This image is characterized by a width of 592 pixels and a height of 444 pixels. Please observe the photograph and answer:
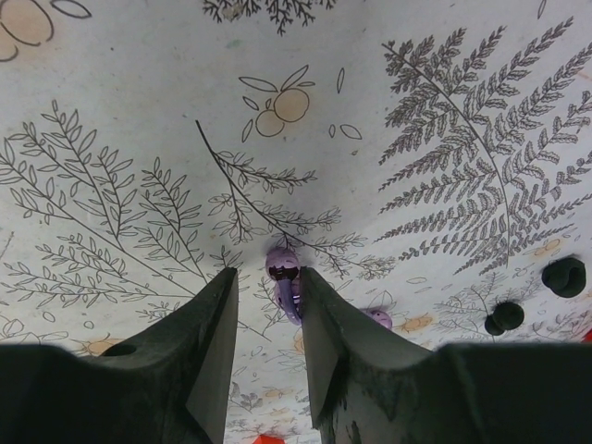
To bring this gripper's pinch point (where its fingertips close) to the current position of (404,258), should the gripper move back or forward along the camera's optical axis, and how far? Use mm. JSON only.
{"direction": "forward", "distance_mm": 34}

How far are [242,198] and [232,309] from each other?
1.39 inches

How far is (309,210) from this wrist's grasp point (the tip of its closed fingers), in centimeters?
3.0

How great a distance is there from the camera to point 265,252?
0.150 metres

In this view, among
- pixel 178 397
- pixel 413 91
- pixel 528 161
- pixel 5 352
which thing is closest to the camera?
pixel 5 352

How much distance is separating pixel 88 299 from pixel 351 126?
4.36 inches

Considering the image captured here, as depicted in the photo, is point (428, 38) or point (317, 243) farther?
point (317, 243)

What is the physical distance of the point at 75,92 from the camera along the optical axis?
0.284 feet

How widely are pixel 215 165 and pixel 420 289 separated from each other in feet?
0.462

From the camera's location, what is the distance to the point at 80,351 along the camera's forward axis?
0.166 m

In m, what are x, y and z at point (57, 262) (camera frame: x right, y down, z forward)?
(-0.077, 0.013, 0.123)

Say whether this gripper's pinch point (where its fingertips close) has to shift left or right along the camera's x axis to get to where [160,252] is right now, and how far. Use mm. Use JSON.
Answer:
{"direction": "left", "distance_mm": 36}

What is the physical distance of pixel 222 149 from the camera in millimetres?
110

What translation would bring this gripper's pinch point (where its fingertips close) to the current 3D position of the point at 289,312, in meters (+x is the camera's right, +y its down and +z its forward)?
(0.008, 0.017, 0.017)

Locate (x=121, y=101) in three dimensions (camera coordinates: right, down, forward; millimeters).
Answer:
(-41, -28, 91)

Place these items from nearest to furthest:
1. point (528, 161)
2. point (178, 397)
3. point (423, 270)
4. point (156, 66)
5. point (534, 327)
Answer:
point (178, 397) < point (156, 66) < point (528, 161) < point (423, 270) < point (534, 327)

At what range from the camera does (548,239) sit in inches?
8.19

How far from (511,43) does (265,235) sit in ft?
0.304

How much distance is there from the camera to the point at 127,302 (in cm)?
14.9

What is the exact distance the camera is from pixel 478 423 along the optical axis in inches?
1.20

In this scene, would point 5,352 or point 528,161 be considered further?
point 528,161

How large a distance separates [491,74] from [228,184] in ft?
0.270

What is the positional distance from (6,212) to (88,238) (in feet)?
0.076

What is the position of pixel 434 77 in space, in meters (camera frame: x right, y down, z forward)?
(0.038, -0.040, 0.113)

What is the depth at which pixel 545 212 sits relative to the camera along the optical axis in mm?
187

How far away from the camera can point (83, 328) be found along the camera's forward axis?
0.154 metres

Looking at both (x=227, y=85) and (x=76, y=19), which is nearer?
(x=76, y=19)
